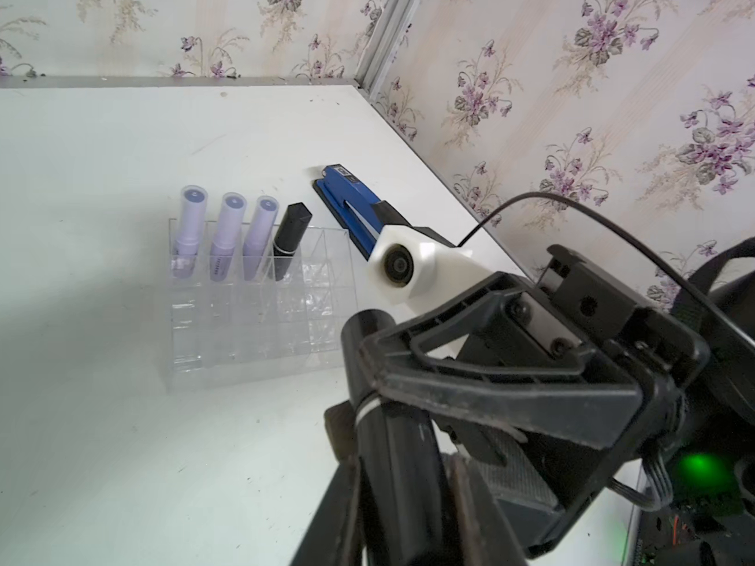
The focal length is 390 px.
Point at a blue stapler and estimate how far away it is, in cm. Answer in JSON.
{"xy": [361, 212], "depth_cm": 46.1}
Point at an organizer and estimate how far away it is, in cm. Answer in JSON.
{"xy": [257, 328], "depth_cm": 34.5}
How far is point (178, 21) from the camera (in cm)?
48.1
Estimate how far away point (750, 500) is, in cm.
17.6
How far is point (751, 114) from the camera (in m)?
0.499
